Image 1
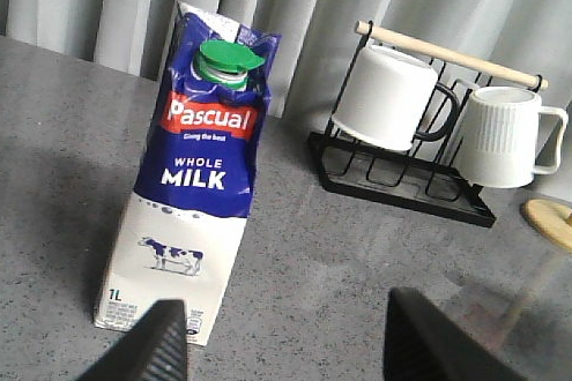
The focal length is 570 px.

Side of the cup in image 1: right.
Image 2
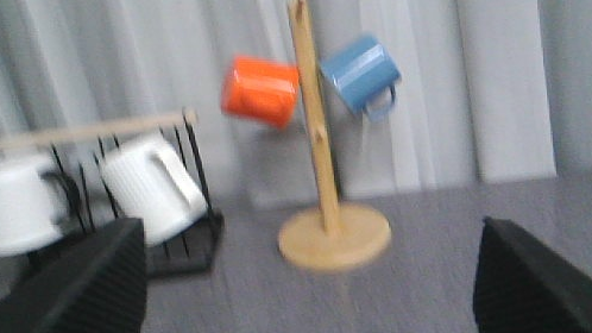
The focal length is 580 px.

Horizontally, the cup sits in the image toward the left.
